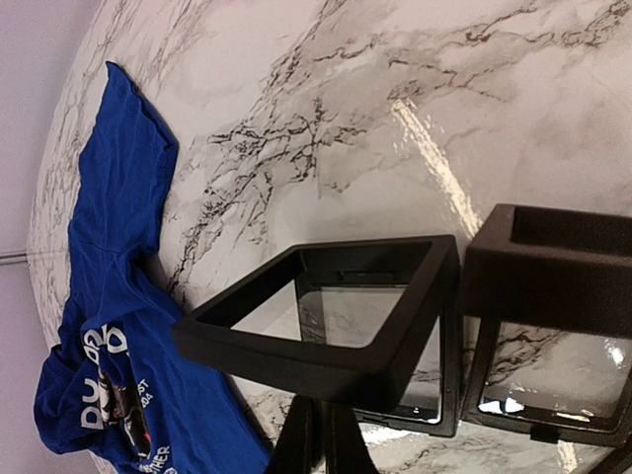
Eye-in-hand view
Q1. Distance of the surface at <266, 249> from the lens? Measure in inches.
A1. 6.6in

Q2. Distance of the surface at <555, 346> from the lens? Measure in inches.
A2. 3.7in

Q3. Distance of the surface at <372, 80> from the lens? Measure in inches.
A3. 5.0in

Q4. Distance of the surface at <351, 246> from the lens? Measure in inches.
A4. 4.9in

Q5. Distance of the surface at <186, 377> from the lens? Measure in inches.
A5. 8.6in

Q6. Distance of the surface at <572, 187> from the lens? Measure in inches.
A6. 3.5in

